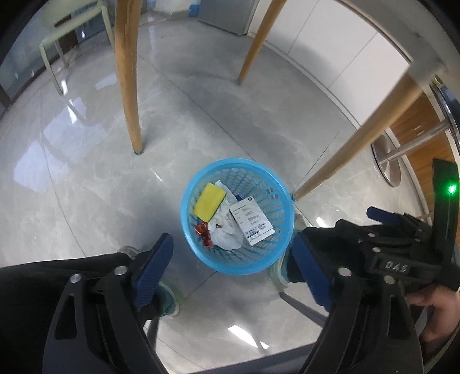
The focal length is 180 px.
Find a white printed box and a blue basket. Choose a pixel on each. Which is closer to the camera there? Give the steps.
White printed box: pixel (251, 220), depth ~ 41.6 cm
Blue basket: pixel (237, 267), depth ~ 32.9 cm
Comparison: 32.9 < 41.6
Answer: blue basket
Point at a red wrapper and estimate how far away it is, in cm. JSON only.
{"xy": [203, 231], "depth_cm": 42.5}
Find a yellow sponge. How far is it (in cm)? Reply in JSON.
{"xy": [209, 200], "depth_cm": 39.4}
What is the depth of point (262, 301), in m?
0.523
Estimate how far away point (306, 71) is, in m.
0.913
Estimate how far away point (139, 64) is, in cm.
69.7
